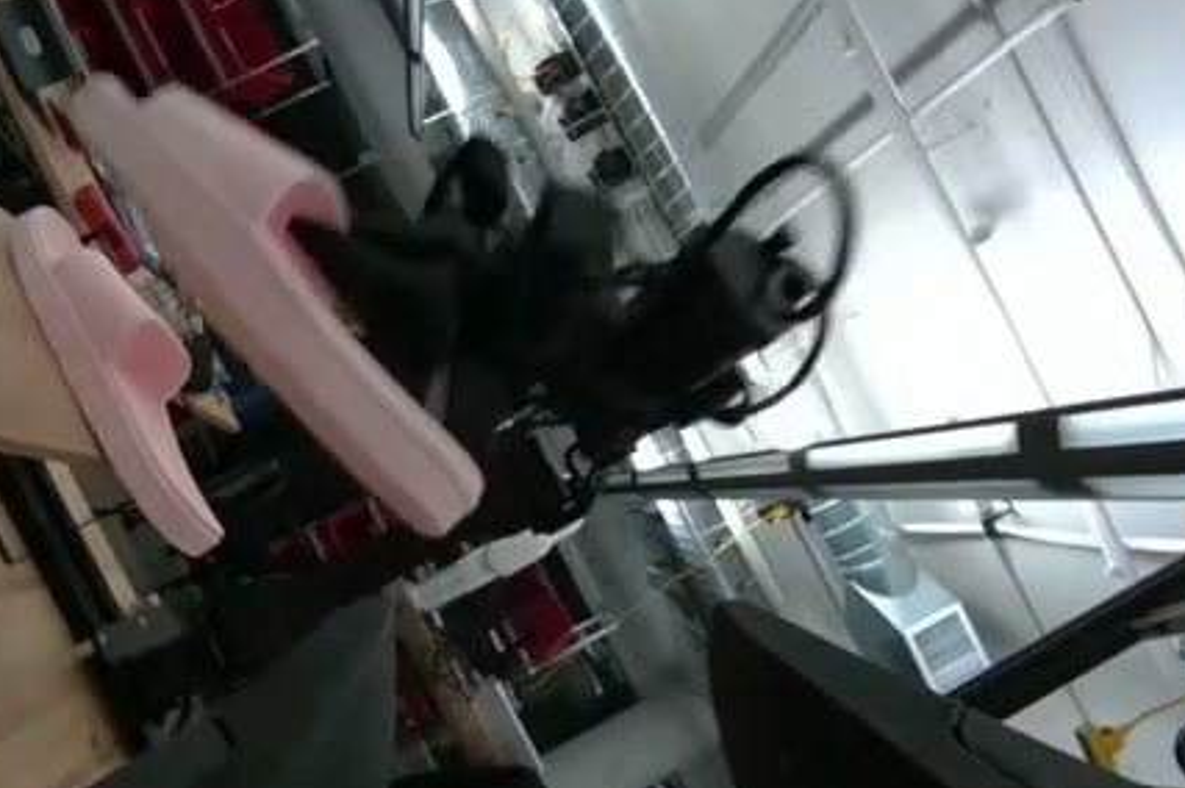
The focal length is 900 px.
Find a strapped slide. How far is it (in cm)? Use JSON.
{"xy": [220, 181], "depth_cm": 33.9}
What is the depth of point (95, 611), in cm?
77.6
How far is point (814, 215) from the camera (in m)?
3.55
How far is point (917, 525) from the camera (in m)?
3.88
